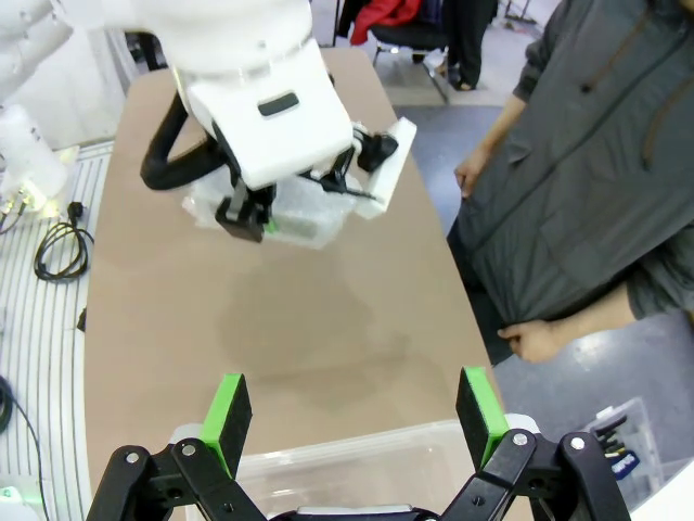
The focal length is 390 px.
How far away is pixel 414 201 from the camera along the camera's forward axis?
677mm

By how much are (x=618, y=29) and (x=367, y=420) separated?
61.7 cm

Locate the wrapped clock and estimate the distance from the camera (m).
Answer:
(309, 217), 0.368 m

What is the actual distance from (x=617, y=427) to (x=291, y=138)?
5.847 feet

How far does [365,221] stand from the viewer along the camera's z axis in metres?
0.647

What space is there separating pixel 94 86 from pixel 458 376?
202.8cm

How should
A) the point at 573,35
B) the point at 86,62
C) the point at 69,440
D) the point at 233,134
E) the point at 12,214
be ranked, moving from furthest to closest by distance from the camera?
the point at 86,62, the point at 12,214, the point at 69,440, the point at 573,35, the point at 233,134

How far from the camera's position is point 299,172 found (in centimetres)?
20.1

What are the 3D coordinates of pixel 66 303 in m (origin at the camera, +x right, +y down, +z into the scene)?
(-0.574, 0.073, 0.664)

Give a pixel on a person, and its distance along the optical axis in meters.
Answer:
[586,185], 0.477 meters

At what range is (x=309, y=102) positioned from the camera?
7.54 inches

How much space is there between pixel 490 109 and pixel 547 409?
180.4cm

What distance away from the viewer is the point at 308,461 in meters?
0.380

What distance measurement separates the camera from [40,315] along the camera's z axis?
64.4 cm

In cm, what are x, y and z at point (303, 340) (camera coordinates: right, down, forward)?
(-6.2, 10.0, 54.1)

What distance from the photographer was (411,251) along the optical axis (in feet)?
2.051

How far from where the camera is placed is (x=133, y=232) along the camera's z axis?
0.604 m

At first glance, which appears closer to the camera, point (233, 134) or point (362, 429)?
point (233, 134)

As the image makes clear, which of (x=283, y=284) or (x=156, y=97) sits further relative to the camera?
(x=156, y=97)
